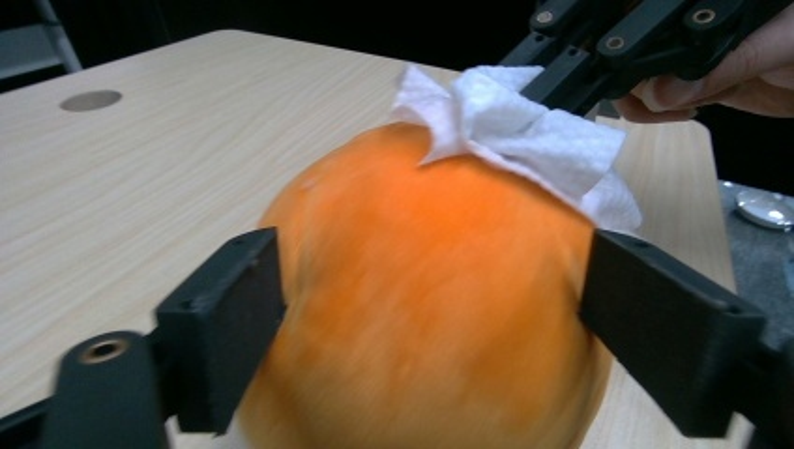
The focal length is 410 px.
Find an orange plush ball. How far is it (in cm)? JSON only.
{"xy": [437, 352], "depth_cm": 7.8}
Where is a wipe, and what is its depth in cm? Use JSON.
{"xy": [536, 141], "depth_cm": 11.1}
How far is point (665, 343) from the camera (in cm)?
6.9
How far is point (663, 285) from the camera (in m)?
0.070
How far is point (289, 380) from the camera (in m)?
0.083
